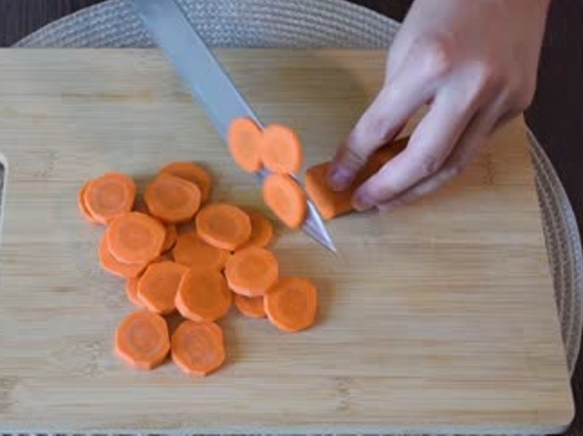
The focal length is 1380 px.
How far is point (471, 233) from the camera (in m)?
0.712
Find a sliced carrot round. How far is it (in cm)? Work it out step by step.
Position in the image: (143, 339)
Endpoints: (139, 310), (145, 368)
Apparent span = sqrt((145 - 139)^2 + (368 - 310)^2) = 58 px
True span ≈ 2.8 cm
Distance from the camera = focal length * true span / apparent span = 1380 * 2.8 / 58 = 66.6 cm
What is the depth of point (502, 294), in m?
0.698
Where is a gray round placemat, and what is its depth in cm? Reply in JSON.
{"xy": [221, 31], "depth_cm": 78.3}
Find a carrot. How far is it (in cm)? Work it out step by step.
Position in the image: (343, 197)
Endpoints: (313, 200), (407, 143)
Apparent span = sqrt((407 - 313)^2 + (200 - 143)^2) = 110 px
True span ≈ 5.6 cm
Distance from the camera = focal length * true span / apparent span = 1380 * 5.6 / 110 = 70.3 cm
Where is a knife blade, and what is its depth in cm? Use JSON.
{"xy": [201, 72], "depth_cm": 69.9}
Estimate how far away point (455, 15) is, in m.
0.651
